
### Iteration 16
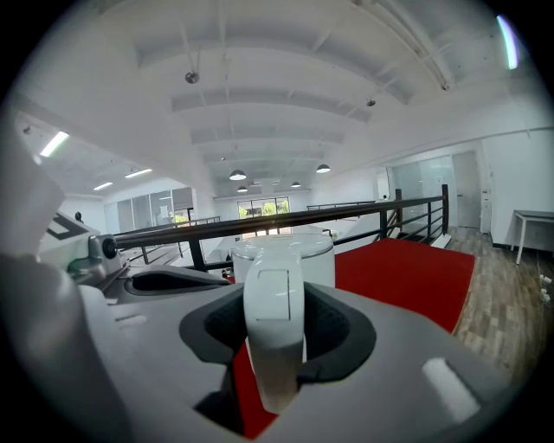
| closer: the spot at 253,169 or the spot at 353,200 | spot at 353,200 |
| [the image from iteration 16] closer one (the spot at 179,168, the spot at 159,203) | spot at 179,168 |
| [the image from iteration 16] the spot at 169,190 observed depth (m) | 4.18 |

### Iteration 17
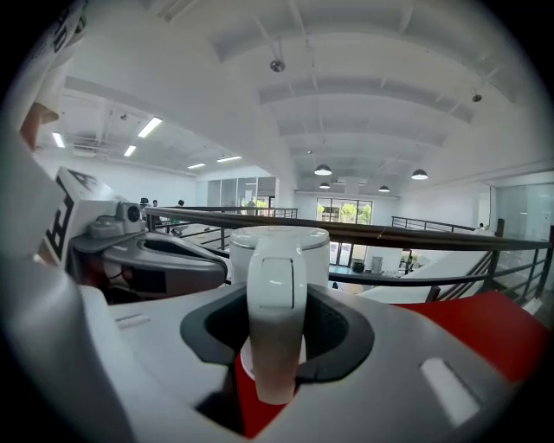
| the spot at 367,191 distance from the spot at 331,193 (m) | 1.86 |
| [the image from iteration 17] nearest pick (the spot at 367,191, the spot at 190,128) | spot at 190,128 |
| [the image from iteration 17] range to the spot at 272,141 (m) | 3.58 |
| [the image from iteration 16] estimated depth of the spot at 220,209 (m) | 6.62 |
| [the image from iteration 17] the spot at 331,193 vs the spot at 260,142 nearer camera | spot at 260,142 |
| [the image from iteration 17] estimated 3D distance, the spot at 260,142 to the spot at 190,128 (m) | 2.00 |
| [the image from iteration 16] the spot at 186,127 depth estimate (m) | 2.78 |
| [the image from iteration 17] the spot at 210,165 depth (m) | 5.95 |
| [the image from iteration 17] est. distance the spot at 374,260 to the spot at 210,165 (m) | 10.02 |
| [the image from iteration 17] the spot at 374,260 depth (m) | 6.09 |
